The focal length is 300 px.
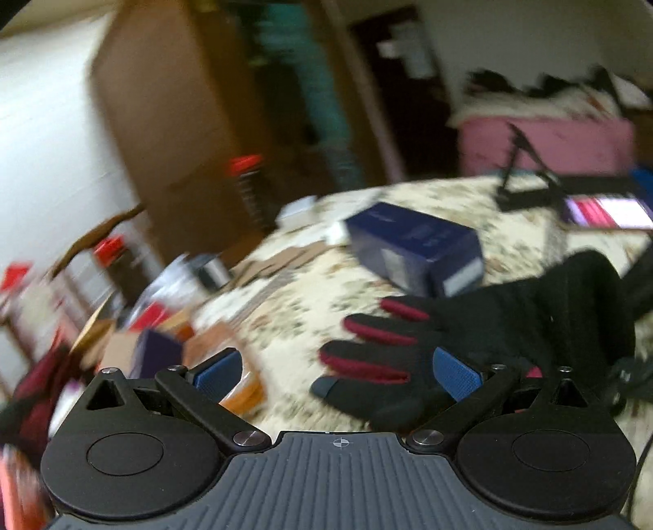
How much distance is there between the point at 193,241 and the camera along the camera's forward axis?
3.717 ft

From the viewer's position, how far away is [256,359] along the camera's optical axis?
0.895 feet

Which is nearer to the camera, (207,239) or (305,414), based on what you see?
(305,414)

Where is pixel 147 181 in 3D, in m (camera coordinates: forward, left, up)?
(1.050, 0.802, 0.396)

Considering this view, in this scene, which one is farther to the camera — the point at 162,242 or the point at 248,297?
the point at 162,242

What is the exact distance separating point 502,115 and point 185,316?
1718 mm

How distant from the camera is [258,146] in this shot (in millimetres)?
775

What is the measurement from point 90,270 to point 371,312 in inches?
48.52

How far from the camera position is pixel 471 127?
146.3cm

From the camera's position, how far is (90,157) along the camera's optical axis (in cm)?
93.8

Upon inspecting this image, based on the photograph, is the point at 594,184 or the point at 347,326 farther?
the point at 594,184

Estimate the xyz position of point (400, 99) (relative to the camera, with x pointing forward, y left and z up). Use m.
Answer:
(2.586, -0.601, 1.727)

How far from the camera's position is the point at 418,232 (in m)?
0.27

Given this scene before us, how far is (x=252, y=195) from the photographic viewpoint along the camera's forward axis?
0.57m

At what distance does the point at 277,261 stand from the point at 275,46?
86.8 centimetres

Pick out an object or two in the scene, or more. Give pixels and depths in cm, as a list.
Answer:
- glove (469, 338): 19.6 cm

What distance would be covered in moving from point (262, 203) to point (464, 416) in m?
0.57

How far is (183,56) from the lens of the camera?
24.07 inches
